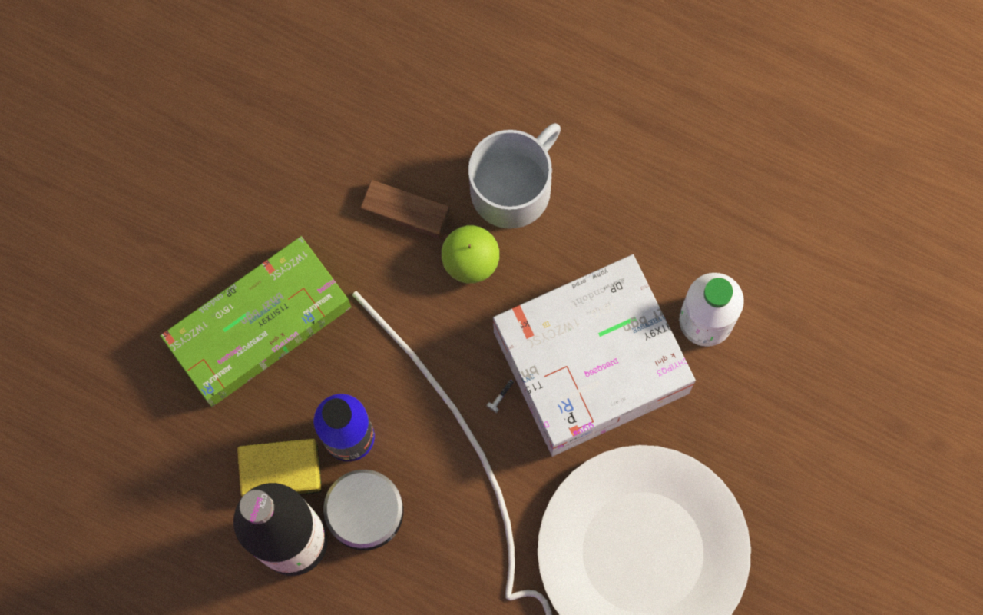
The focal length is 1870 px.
Q: Does the box at (593, 354) measure wider than 0.3 m across?
A: No
Q: Let me know the depth of the can at (363, 510). [m] Roughly is fine.
A: 2.0 m
Q: Quick one: is the can at (363, 510) under 0.04 m wide?
A: No
Q: i need the depth for the bolt at (499, 397)
[m] Roughly is fine.
A: 2.1 m
